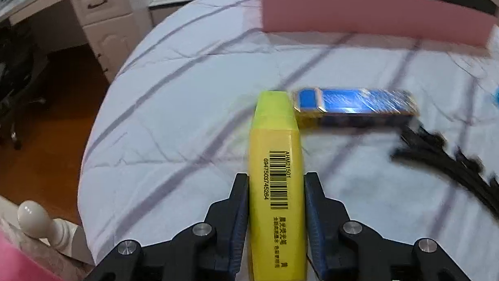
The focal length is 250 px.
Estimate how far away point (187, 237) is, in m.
0.070
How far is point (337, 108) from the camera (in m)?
0.141
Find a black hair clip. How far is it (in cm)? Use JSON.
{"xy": [426, 147], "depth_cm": 12.4}
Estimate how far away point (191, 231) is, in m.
0.073
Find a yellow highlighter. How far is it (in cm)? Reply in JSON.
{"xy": [278, 248], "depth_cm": 9.3}
